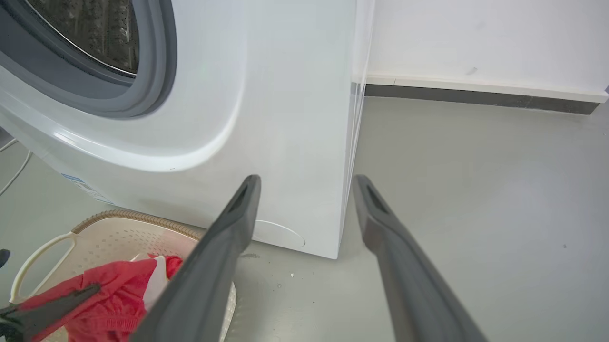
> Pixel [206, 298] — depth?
About 61 mm.
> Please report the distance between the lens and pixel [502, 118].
About 668 mm.
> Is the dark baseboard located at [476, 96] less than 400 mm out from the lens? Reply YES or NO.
NO.
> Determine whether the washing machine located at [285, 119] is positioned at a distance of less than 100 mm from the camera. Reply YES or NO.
NO.
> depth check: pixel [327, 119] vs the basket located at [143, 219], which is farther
The basket located at [143, 219].
